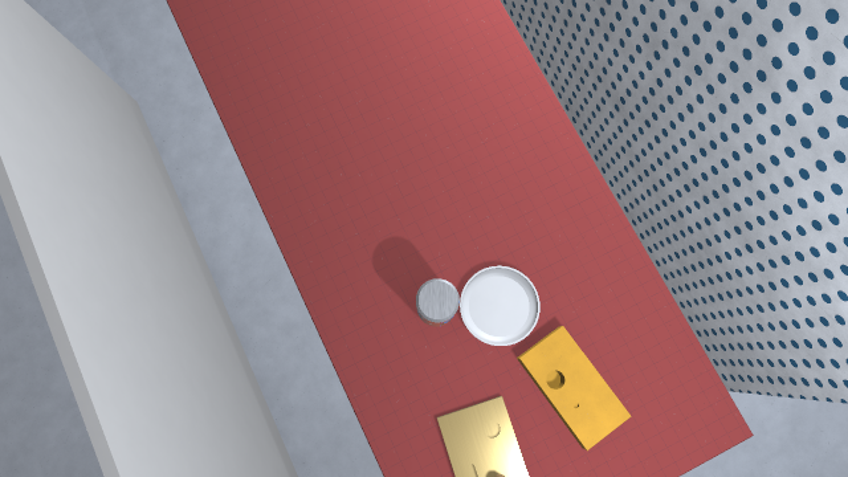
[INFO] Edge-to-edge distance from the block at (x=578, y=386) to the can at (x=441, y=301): 13 centimetres
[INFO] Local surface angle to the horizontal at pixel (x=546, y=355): 0°
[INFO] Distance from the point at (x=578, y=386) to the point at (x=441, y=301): 27 centimetres
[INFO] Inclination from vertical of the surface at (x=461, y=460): 90°
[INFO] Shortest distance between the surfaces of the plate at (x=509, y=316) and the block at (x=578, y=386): 2 centimetres
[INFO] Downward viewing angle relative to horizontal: 78°
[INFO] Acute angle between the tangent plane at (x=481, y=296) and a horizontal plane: 0°
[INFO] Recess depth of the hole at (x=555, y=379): 3 centimetres
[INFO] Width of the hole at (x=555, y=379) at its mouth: 3 centimetres
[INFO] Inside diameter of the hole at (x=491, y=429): 3 centimetres
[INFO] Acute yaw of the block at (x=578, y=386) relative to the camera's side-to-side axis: 54°
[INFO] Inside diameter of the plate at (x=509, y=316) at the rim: 13 centimetres
